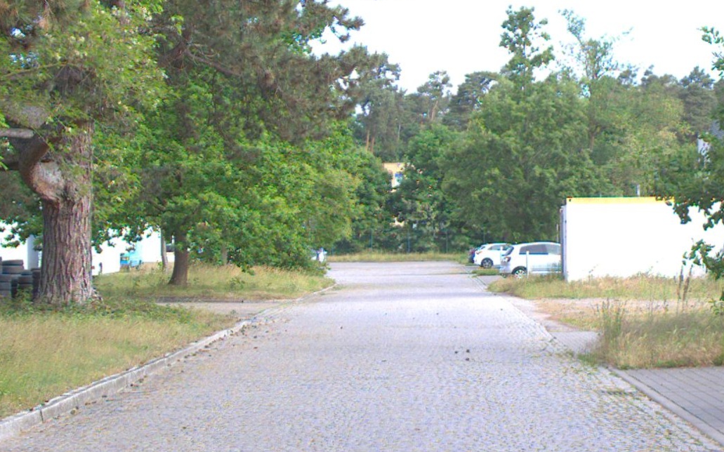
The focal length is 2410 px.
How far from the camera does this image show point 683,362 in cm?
3128

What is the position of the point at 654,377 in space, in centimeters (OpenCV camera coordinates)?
(358, 184, 2934)

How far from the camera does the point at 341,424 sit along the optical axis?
20.9 m

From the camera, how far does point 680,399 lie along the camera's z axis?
2561 centimetres

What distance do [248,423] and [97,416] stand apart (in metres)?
2.95

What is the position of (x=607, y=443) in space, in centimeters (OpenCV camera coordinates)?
(196, 173, 1914)

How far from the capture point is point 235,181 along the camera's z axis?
68577mm

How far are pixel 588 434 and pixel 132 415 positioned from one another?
5004mm

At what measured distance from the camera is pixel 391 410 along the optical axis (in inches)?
897

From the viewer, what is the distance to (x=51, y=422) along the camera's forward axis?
22088 millimetres

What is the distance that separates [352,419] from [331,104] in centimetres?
2744

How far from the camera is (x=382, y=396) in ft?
82.1

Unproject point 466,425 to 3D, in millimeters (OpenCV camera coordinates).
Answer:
(905, 1714, 20750)

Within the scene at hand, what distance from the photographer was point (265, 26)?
3794cm

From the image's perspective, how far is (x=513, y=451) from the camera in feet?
59.7
